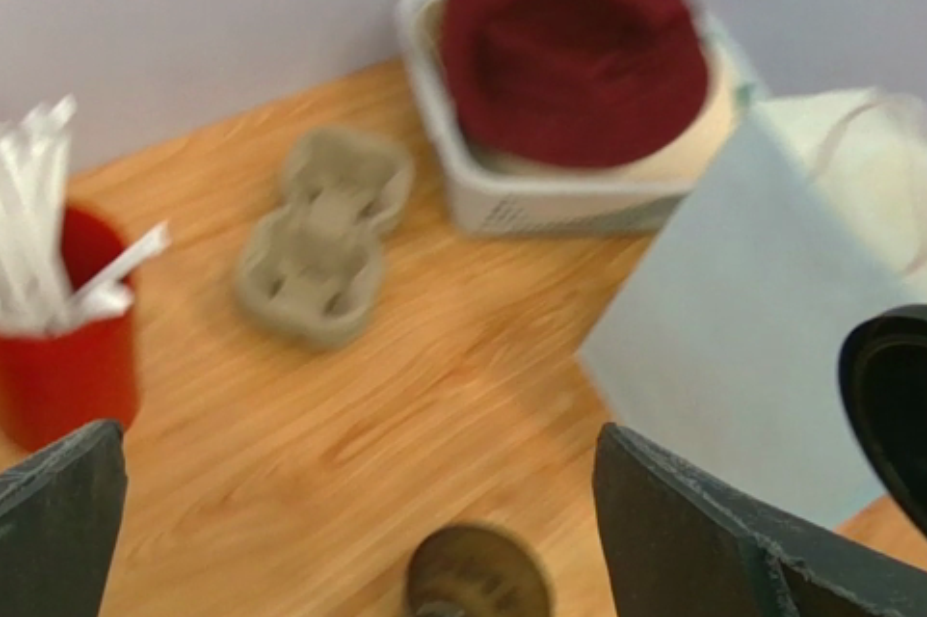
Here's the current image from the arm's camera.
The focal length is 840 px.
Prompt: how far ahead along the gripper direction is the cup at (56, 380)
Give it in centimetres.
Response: Roughly 21.4 cm.

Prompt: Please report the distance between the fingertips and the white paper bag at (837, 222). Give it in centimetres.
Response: Roughly 41.2 cm.

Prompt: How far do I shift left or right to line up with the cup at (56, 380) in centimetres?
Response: 18.3 cm left.

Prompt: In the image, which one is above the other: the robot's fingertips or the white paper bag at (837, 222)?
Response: The white paper bag at (837, 222).

